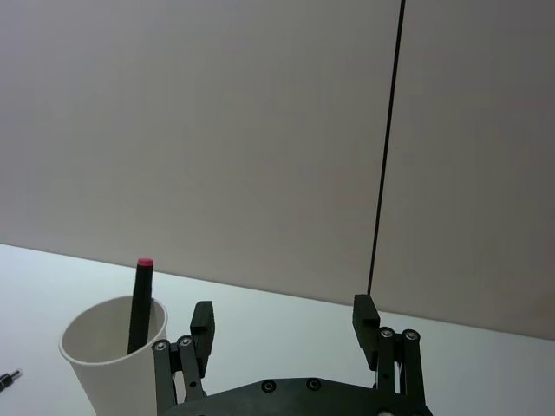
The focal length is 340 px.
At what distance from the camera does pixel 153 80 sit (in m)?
0.462

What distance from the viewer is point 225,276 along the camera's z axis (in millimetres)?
567

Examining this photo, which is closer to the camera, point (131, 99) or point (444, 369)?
point (444, 369)

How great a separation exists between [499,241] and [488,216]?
0.122 ft

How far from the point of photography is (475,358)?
0.432 m

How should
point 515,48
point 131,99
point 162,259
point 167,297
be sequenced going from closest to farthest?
point 515,48 → point 131,99 → point 167,297 → point 162,259

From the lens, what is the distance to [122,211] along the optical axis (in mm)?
574

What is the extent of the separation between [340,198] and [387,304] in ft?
0.592

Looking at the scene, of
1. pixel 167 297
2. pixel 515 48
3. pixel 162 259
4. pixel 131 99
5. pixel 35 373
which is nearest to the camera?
pixel 515 48

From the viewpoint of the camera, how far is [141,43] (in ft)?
1.460

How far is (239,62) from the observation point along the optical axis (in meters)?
0.421

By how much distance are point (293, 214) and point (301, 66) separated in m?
0.195

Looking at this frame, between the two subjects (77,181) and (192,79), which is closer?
(192,79)

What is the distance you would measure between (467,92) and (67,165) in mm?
591

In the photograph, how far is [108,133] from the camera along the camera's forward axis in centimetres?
51.7

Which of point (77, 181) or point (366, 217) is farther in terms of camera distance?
point (77, 181)

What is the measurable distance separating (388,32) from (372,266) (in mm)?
297

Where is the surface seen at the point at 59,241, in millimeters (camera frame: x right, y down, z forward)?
(-410, 62, 643)

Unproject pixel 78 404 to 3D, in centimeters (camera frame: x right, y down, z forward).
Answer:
(-21.5, 21.4, 37.0)

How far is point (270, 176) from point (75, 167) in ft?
1.114

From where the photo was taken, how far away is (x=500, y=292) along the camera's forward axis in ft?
1.454

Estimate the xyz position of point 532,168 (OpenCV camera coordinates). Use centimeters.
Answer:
(28.4, -4.4, 37.3)

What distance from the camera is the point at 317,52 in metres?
0.390
